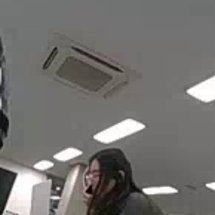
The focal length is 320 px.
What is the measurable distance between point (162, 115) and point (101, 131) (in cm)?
124.7

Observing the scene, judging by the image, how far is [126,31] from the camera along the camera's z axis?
2.875 meters

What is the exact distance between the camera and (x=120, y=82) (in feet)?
11.821

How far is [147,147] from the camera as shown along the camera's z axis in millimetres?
5043

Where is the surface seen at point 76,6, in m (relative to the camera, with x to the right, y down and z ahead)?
(-0.269, -0.843, 2.763)

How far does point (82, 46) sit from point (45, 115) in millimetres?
2030

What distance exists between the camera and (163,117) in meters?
4.071

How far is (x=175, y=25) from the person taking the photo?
2663 mm

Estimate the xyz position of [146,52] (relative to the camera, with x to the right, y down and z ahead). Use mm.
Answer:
(344, -498, 3046)

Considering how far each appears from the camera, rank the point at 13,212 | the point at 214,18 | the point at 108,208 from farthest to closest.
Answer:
the point at 13,212, the point at 214,18, the point at 108,208

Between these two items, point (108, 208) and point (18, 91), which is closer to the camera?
point (108, 208)

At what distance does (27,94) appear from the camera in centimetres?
451.1

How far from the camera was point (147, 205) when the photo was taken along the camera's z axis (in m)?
1.464

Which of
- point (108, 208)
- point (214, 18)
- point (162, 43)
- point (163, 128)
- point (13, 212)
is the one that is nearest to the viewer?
point (108, 208)

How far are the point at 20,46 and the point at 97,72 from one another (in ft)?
2.901

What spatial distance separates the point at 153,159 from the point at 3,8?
3.444m

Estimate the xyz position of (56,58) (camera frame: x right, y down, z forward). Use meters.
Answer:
(-0.556, -0.527, 3.520)

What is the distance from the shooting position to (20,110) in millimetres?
5081

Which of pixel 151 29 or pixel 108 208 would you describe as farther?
pixel 151 29

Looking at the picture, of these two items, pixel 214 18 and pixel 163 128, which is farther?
pixel 163 128

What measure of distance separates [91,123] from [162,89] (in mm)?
1617

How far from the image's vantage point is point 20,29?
10.630 ft

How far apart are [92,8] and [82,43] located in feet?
1.718
